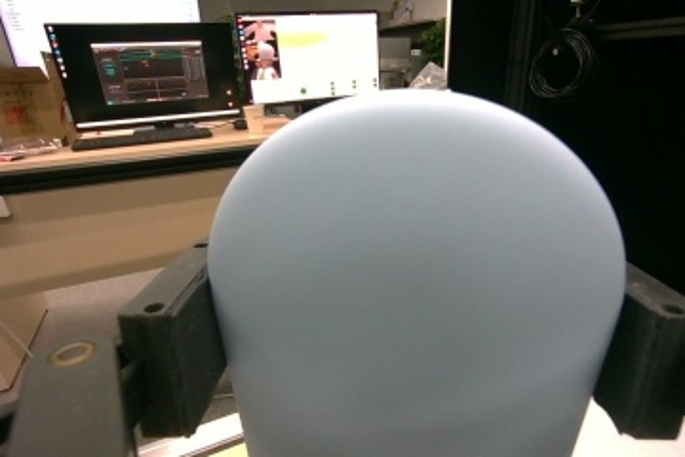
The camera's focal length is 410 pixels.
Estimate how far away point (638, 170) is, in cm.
104.1
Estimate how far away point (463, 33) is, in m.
1.231
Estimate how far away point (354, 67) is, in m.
1.883
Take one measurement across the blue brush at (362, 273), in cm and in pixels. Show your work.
Physical size ≈ 7.5 cm
Edges: (210, 273), (625, 273)
Apparent size = 625 − 210 = 415 px
